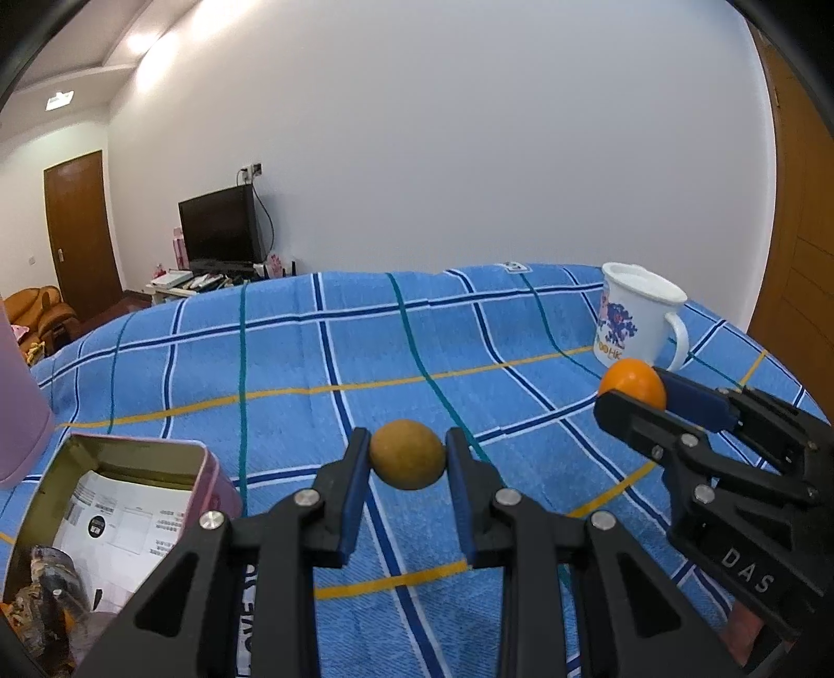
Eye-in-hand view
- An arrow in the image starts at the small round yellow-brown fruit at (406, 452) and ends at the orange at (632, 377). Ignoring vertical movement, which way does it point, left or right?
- right
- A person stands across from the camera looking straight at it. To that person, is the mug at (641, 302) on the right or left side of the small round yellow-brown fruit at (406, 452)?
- left
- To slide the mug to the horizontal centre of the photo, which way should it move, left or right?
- left
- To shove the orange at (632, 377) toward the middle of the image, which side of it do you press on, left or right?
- right
